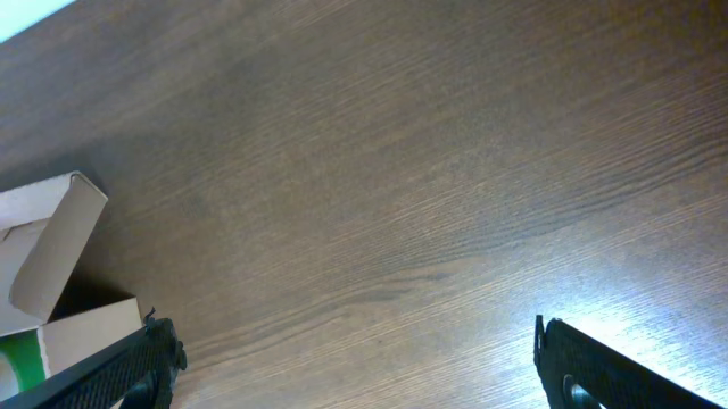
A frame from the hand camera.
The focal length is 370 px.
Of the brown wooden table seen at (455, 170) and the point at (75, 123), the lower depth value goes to the brown wooden table seen at (455, 170).
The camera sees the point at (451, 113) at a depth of 34 cm.
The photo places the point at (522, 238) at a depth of 33 cm.
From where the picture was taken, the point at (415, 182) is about 34 cm away.
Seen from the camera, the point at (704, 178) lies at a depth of 31 cm.
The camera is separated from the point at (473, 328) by 33 cm.
